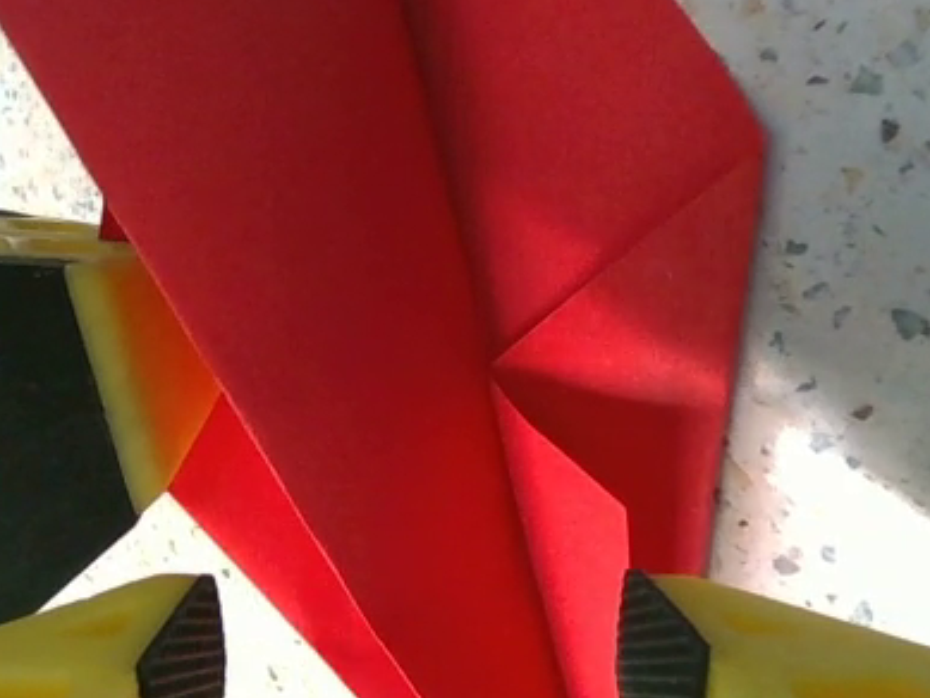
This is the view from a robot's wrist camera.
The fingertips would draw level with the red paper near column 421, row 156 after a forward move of 58 mm.
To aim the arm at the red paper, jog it 0 mm to the right and 28 mm up.
